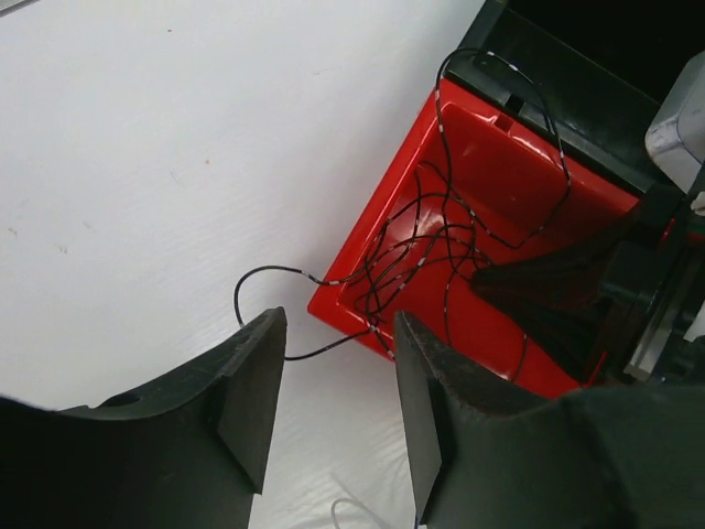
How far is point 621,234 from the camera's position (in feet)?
0.53

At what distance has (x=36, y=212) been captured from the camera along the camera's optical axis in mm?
239

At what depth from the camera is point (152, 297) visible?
0.24 m

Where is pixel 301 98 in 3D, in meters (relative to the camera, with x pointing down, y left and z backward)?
(-0.103, 0.033, -0.257)

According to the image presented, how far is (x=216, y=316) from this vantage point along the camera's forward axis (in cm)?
24.5

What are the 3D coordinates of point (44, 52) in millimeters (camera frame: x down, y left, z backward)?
(-125, 178, -244)

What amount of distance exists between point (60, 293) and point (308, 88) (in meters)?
0.18

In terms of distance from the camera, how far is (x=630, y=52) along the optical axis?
0.796 ft

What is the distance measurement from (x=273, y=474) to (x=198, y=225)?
0.15 m

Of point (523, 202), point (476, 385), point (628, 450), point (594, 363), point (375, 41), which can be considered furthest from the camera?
point (375, 41)

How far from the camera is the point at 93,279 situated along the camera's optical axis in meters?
0.24

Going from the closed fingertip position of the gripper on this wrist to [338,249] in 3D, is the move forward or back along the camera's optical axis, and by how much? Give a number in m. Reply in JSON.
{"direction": "forward", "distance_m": 0.104}

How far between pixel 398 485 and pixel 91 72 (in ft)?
0.98

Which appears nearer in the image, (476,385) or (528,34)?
(476,385)

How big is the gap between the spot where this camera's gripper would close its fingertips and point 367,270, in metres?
0.10

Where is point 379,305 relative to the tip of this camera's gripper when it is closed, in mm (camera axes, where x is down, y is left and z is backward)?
(4, -19, -97)

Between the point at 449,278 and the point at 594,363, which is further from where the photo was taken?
the point at 449,278

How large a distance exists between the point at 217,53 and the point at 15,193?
0.14m

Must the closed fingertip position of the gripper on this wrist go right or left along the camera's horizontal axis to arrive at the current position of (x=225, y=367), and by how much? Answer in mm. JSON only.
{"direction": "left", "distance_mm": 22}

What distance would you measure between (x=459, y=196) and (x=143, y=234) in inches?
7.26

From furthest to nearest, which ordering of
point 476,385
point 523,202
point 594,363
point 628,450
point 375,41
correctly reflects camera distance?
point 375,41
point 523,202
point 594,363
point 476,385
point 628,450

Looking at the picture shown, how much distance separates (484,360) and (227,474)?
0.646 ft

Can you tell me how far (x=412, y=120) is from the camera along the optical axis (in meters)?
0.26

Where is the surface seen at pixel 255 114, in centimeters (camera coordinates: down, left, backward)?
(-9.2, 5.9, -25.4)

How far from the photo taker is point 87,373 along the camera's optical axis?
236mm

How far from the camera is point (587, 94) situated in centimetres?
25.2

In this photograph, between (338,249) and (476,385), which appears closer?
(476,385)
